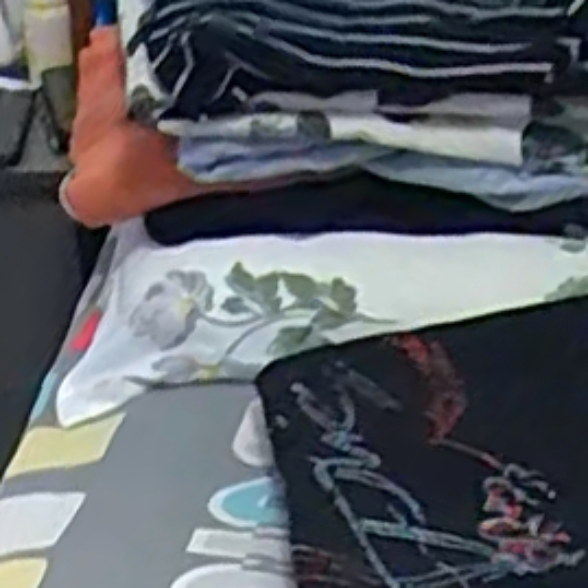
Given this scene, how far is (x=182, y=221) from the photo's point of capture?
3.118 ft

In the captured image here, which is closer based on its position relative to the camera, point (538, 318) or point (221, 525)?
point (221, 525)

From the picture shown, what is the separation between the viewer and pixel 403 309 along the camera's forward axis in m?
0.883

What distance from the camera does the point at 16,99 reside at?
1.343 metres

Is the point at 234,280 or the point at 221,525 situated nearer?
the point at 221,525

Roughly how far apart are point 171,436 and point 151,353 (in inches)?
3.01

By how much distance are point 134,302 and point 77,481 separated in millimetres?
158

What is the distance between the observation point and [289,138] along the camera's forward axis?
0.875 m

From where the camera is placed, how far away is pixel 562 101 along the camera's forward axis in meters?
0.882

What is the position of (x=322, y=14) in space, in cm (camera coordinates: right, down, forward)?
(1.8, -18.9, 88.7)

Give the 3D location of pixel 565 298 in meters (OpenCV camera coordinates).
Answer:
(0.185, 0.004, 0.894)

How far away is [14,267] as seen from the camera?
3.904 feet

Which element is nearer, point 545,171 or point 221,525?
point 221,525

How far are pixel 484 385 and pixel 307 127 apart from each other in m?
0.218

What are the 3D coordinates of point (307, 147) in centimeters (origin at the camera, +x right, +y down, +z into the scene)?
(0.8, -9.9, 88.3)

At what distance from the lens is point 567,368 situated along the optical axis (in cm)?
80.0

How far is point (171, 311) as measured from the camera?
2.995 ft

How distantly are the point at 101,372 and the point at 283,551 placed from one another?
0.239 m

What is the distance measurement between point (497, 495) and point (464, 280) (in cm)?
23.5

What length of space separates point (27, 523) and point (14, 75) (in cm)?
67.2

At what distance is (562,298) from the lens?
90.1cm
